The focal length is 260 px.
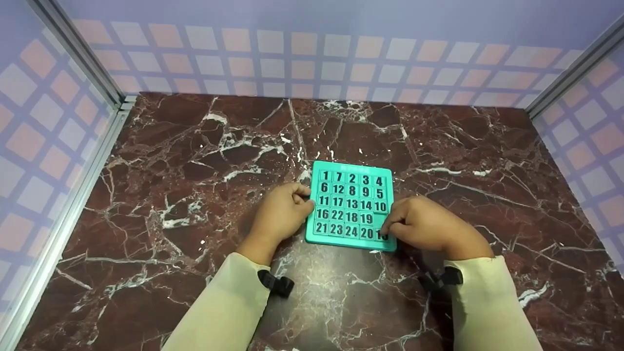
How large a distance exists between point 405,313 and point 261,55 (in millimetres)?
641

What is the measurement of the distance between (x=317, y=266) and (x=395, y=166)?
1.004ft

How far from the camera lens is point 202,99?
693 millimetres

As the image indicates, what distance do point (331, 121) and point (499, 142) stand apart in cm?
45.8

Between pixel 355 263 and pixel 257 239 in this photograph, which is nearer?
pixel 257 239

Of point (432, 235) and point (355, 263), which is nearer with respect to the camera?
point (432, 235)

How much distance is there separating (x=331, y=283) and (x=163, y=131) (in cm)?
52.9

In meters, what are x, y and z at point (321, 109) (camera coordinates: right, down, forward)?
(0.020, -0.198, 0.707)

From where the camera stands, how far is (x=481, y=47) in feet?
2.024

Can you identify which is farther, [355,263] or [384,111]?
[384,111]

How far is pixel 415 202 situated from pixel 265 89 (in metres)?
0.502

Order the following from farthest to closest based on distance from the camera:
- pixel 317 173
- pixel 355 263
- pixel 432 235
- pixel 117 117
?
pixel 117 117 > pixel 317 173 > pixel 355 263 > pixel 432 235

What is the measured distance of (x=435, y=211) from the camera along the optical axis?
1.411 feet

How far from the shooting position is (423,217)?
429 millimetres

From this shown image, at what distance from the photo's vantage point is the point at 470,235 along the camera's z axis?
15.98 inches

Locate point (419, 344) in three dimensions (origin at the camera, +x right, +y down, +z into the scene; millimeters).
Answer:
(181, 281, 440)

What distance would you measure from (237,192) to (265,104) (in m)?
0.273

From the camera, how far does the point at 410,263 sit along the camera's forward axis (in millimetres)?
509

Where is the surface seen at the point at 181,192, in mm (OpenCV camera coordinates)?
(-285, 25, 551)

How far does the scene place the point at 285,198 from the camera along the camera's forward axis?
0.477 metres

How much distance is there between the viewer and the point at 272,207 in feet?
1.510

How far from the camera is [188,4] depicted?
519 mm

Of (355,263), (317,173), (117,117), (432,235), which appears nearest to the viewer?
(432,235)
